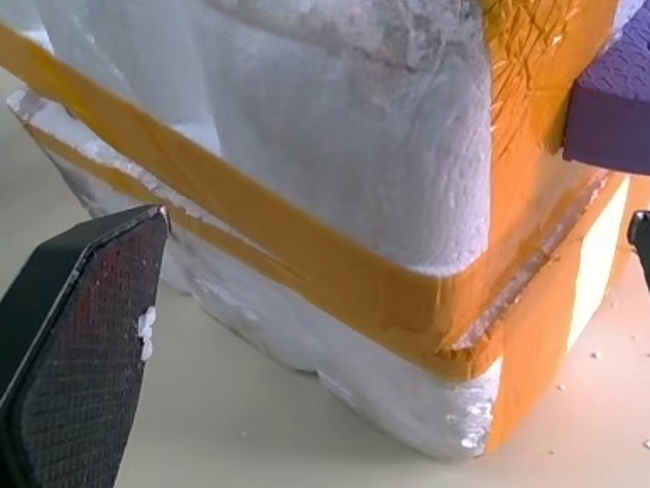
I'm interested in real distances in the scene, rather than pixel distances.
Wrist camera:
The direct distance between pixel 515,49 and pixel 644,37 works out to 4.8 cm.
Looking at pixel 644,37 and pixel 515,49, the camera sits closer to pixel 515,49.
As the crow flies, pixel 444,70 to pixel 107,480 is 6.6 cm.
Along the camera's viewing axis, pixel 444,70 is 8.8 cm out.
